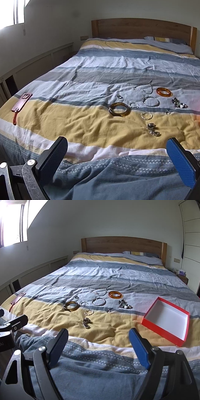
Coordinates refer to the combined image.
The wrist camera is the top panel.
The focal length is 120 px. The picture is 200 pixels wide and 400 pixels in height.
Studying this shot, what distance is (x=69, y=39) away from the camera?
1980 mm

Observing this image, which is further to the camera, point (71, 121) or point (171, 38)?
point (171, 38)

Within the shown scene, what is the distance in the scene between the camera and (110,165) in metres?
0.225

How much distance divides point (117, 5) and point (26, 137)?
84.60 inches

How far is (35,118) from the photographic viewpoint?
1.371 feet

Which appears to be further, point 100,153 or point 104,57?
point 104,57

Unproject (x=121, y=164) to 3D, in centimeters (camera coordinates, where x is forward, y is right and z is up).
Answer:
(22.3, 4.4, -14.0)

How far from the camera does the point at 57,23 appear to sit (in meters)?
1.550

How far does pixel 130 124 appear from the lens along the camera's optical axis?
354 mm

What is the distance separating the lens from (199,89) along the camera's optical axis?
1.614ft

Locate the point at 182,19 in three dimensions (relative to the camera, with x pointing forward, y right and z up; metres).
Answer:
(1.234, 1.323, 1.413)

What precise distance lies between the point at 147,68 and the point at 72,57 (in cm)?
78.9

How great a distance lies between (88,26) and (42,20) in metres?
0.907

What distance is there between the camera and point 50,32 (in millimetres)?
1467

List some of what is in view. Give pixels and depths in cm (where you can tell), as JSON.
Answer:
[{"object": "strap", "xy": [21, 104], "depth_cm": 54.8}, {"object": "thin chain", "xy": [143, 88]}, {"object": "chunky chain", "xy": [151, 126]}, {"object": "silver hoop", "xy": [151, 101]}, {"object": "orange bangle", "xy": [164, 92]}, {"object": "wooden headboard", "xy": [143, 28], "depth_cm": 156.2}]

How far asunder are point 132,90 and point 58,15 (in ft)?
6.223

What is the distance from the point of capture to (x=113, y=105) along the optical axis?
1.486ft

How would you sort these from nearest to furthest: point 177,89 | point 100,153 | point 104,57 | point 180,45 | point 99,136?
point 100,153, point 99,136, point 177,89, point 104,57, point 180,45
